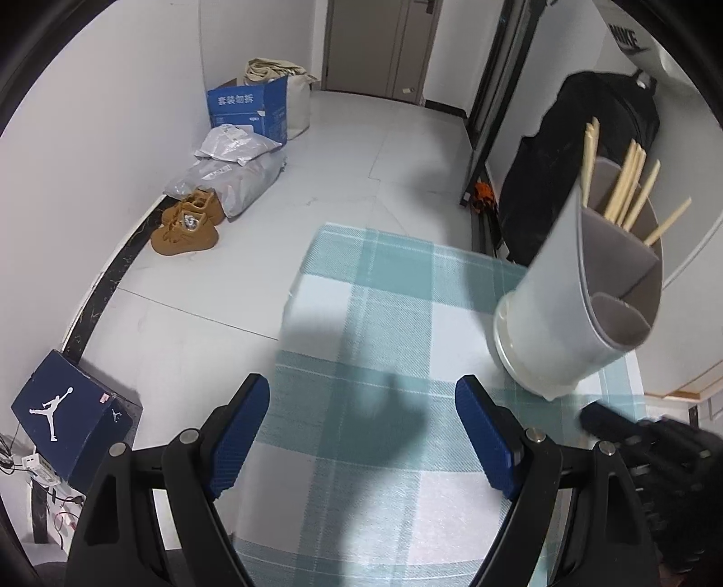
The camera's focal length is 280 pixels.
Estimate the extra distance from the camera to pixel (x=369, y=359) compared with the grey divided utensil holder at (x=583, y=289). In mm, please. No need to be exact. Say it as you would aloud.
eighty-eight millimetres

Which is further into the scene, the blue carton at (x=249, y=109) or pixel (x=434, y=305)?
the blue carton at (x=249, y=109)

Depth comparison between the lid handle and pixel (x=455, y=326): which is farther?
not found

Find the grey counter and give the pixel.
no grey counter in this image

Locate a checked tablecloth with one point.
(x=384, y=316)

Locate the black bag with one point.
(x=553, y=154)

